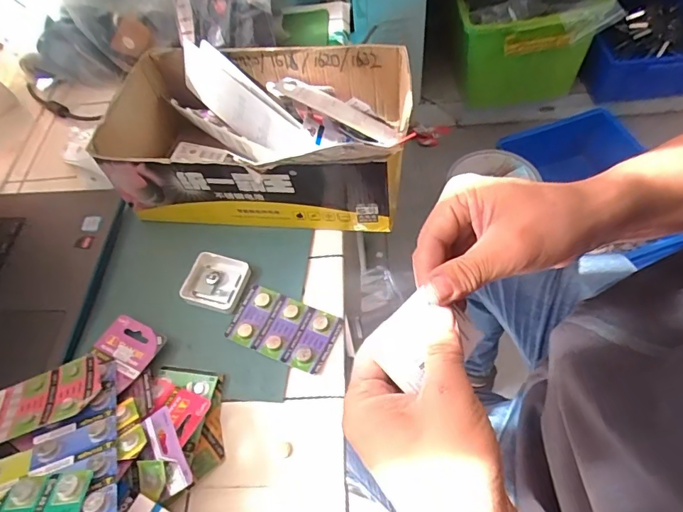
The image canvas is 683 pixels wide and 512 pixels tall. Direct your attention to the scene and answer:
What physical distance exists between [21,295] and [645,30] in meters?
1.52

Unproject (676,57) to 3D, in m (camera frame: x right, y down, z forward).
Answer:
(0.869, -0.517, 1.205)

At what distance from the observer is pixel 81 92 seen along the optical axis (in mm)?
561

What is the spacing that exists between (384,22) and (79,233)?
0.99 m

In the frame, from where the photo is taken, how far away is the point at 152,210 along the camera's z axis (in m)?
0.42

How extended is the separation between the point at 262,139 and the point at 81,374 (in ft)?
0.79

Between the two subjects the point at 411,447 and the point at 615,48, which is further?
the point at 615,48

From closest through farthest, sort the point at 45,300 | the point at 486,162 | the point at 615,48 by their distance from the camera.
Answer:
1. the point at 45,300
2. the point at 486,162
3. the point at 615,48

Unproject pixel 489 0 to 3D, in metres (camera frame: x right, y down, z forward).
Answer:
(0.392, -0.677, 1.224)

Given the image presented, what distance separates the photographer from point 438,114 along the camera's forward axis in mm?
1402

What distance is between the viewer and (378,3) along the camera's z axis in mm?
1128

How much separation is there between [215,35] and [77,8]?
6.27 inches

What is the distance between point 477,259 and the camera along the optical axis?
25.9 cm

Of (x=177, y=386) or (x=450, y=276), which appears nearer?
(x=450, y=276)

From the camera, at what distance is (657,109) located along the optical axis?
1334 millimetres

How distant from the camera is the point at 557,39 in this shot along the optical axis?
3.684 ft

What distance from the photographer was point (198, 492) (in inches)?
12.12

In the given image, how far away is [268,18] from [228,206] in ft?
0.82

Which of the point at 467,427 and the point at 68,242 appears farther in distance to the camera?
the point at 68,242

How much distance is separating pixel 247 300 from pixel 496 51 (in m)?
1.06

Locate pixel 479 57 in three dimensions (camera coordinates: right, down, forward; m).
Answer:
(0.344, -0.495, 1.156)

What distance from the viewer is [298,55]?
41.6 cm

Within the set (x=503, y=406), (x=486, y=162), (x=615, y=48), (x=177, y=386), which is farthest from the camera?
(x=615, y=48)
